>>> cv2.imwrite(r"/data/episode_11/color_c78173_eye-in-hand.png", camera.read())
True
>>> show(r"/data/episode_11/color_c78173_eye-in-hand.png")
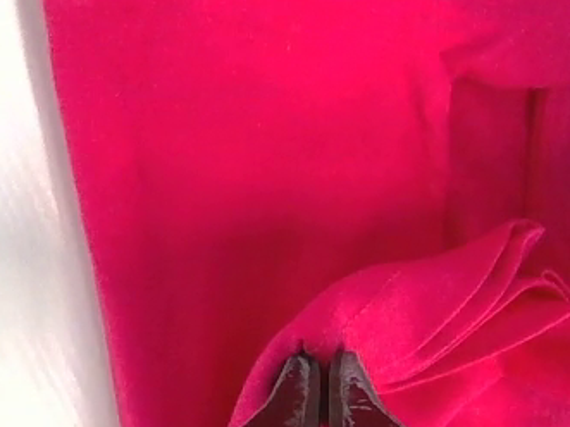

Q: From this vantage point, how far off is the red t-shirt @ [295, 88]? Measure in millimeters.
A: around 194 mm
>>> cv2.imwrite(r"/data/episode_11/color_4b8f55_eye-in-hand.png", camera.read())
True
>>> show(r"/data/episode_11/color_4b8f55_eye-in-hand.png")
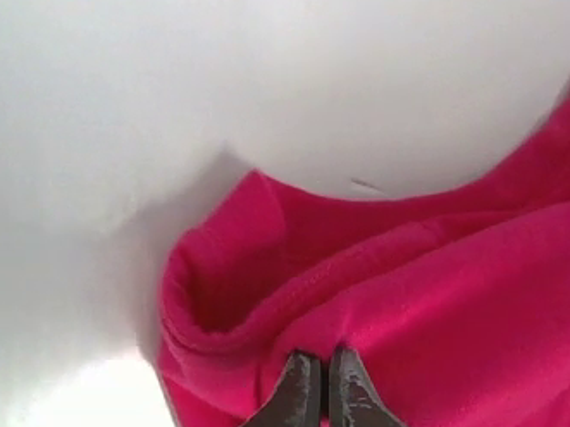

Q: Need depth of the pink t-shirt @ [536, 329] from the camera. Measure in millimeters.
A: around 173 mm
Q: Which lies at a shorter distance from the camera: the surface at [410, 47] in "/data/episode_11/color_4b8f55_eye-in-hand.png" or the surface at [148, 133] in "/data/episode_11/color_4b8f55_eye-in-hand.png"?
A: the surface at [148, 133] in "/data/episode_11/color_4b8f55_eye-in-hand.png"
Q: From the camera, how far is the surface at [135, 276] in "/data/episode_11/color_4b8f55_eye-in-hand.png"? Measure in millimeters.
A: around 155 mm
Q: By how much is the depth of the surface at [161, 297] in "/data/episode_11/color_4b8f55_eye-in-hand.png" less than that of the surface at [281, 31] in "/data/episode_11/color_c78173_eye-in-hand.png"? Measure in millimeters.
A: 36 mm
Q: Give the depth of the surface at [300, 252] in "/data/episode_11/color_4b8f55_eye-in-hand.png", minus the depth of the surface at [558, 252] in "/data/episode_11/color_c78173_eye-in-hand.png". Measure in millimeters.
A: -62 mm
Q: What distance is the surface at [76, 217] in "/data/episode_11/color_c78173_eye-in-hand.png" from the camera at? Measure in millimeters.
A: around 183 mm
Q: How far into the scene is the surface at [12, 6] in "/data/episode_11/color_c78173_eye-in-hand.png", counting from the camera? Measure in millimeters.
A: around 171 mm
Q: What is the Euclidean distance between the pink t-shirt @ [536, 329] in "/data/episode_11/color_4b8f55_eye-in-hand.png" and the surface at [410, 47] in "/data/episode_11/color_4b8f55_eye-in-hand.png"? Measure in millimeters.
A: around 85 mm
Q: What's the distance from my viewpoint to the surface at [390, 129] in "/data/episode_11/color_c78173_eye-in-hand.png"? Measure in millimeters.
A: around 207 mm
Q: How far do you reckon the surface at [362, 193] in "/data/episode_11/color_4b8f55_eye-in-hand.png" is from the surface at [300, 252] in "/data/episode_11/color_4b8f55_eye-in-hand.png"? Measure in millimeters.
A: around 29 mm
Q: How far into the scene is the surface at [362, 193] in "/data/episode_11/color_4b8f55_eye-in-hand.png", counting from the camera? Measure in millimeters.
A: around 188 mm
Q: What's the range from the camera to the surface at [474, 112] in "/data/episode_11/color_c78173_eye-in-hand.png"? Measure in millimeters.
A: around 220 mm
